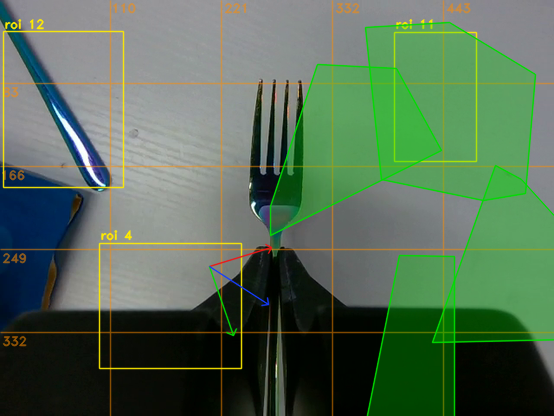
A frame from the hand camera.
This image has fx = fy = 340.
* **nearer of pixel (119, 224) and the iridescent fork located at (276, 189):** The iridescent fork located at (276, 189).
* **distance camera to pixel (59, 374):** 30 mm.
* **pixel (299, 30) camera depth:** 183 mm.
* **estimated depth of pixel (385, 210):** 192 mm.
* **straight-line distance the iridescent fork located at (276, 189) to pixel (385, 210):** 79 mm.
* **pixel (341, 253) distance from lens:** 190 mm.
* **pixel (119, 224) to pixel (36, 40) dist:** 99 mm.
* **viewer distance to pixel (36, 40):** 167 mm.
